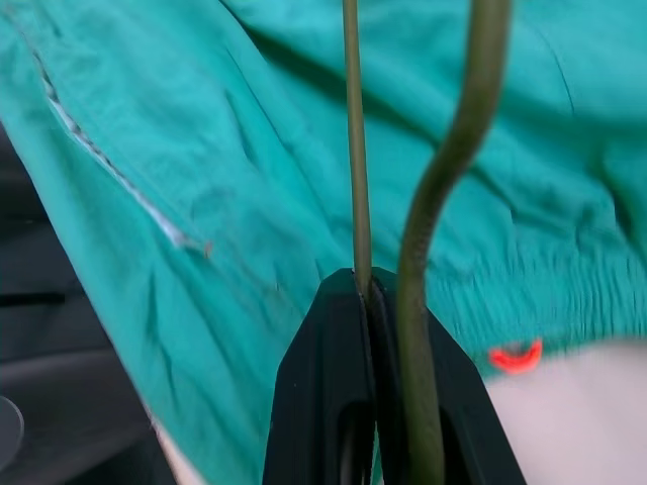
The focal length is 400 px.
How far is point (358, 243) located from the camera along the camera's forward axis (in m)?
0.094

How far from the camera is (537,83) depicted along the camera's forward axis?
0.462ft

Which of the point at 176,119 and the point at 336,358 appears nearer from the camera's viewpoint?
the point at 336,358

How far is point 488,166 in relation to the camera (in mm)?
147

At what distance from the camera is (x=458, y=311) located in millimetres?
140

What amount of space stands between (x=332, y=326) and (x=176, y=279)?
9.4 cm

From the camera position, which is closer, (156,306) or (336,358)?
(336,358)

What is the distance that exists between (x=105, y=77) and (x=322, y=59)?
0.090 metres

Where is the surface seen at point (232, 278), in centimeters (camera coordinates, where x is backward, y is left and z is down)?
(-14.5, 3.1, 1.3)

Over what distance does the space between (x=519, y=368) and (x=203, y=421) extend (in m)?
0.117

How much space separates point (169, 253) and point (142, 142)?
4.5 centimetres

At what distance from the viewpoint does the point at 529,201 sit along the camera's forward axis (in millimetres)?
147

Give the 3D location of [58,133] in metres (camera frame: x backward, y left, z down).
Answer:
(-0.157, 0.104, -0.043)

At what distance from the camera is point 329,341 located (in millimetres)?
68

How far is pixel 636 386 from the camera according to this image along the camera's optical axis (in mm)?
159

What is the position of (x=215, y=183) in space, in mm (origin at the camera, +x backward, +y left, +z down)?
(-151, 39, -23)

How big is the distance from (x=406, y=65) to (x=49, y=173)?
5.68 inches

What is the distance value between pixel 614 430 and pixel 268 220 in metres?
0.158

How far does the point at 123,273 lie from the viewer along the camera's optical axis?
0.147m

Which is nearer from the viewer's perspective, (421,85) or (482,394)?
(482,394)

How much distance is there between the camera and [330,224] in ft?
0.494
